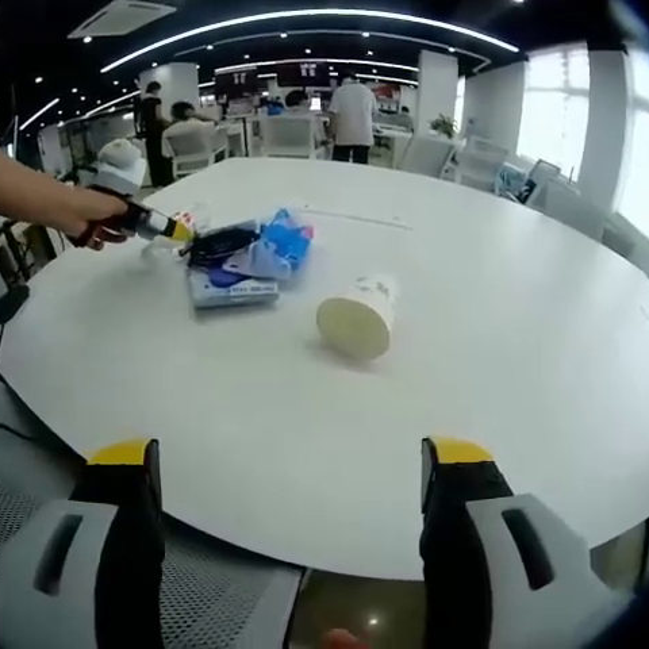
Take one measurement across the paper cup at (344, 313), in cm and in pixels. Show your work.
True size ≈ 7.1 cm
Edge pixels: (318, 310), (392, 320)
Size in pixels = sqrt((392 - 318)^2 + (320 - 310)^2) = 75 px
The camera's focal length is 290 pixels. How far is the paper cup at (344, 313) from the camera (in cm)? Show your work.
Depth = focal length * true size / size in pixels = 290 * 7.1 / 75 = 27.5 cm
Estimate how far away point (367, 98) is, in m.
2.006
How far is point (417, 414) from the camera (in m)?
0.228
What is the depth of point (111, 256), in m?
0.468
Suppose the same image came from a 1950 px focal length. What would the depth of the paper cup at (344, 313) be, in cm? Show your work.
Depth = focal length * true size / size in pixels = 1950 * 7.1 / 75 = 184.6 cm
